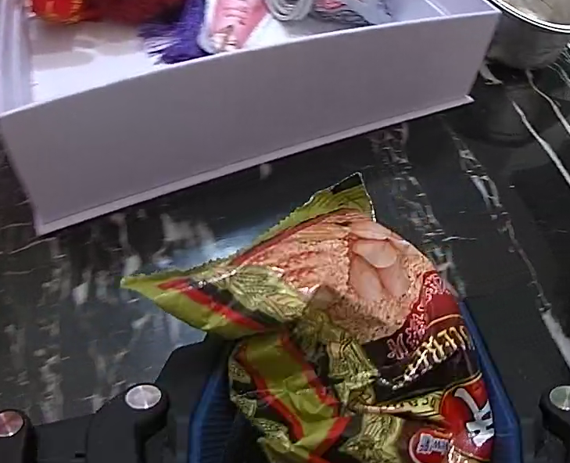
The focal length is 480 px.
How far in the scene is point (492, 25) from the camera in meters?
0.20

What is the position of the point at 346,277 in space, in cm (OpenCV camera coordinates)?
(1.2, 0.9, 9.0)

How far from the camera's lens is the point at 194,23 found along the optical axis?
23.8cm

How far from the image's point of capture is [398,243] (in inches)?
3.99

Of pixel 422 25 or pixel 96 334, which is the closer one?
pixel 96 334

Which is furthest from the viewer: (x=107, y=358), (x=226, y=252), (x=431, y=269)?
(x=226, y=252)

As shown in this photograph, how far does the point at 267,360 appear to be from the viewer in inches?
3.53

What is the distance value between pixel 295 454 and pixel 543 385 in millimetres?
47

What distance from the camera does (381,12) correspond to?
0.25 meters

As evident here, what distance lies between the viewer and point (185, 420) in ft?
0.26

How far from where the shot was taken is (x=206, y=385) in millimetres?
86

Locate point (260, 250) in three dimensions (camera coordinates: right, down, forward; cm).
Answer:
(-0.5, 0.4, 9.3)

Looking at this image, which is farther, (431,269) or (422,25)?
(422,25)

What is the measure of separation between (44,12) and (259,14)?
0.413ft

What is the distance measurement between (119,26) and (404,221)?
7.69 inches

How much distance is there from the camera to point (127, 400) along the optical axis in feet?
0.27

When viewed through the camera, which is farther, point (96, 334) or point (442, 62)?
point (442, 62)

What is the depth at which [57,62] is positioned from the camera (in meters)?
0.23

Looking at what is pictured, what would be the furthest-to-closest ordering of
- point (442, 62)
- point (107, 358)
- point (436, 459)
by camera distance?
point (442, 62) → point (107, 358) → point (436, 459)

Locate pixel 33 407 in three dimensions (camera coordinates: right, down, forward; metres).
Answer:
(-0.084, 0.059, 0.136)

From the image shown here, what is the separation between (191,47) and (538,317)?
0.21 metres

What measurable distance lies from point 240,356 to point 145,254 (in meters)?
0.09

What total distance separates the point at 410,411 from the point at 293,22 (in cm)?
24.1
